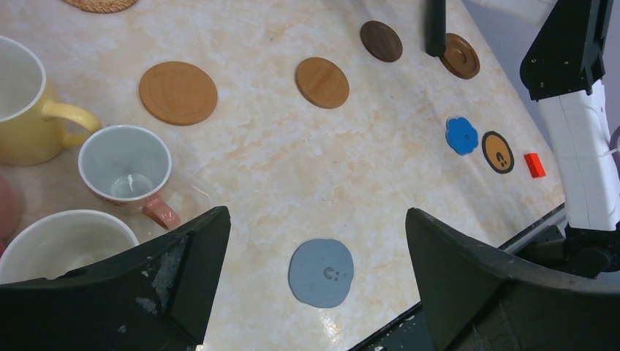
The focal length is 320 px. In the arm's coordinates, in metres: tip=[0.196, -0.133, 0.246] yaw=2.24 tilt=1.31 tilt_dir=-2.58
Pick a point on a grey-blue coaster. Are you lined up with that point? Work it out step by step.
Grey-blue coaster: pixel (321, 272)
Where the gripper would land, going straight down: (234, 272)
Offset right in the image ≈ 0.105 m
Offset up in the image ≈ 0.006 m
Image right, in the arm's axes = (cos(yaw), sin(yaw)) = (cos(2.24), sin(2.24)) = (-0.620, 0.784)
Image up, in the arm's axes = (-sin(yaw), cos(yaw)) = (-0.784, -0.620)
Move = offset right × image right + offset up × image up = 0.105 × (-0.620, 0.784) + 0.006 × (-0.784, -0.620) = (-0.070, 0.079) m
New position = tip + move = (0.196, -0.133) + (-0.070, 0.079) = (0.126, -0.054) m
Length of the move = √((-0.070)² + 0.079²) = 0.106 m
Lined up (within 0.02 m)? 0.106 ≥ 0.02, so no
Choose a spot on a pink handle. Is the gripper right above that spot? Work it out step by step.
Pink handle: pixel (161, 212)
Where the gripper would land, going straight down: (234, 272)
Offset right in the image ≈ -0.078 m
Offset up in the image ≈ 0.039 m
Image right, in the arm's axes = (cos(yaw), sin(yaw)) = (cos(2.24), sin(2.24)) = (-0.620, 0.784)
Image up, in the arm's axes = (-sin(yaw), cos(yaw)) = (-0.784, -0.620)
Move = offset right × image right + offset up × image up = -0.078 × (-0.620, 0.784) + 0.039 × (-0.784, -0.620) = (0.018, -0.085) m
New position = tip + move = (0.196, -0.133) + (0.018, -0.085) = (0.214, -0.218) m
Length of the move = √(0.018² + (-0.085)²) = 0.087 m
Lined up (within 0.02 m)? 0.087 ≥ 0.02, so no
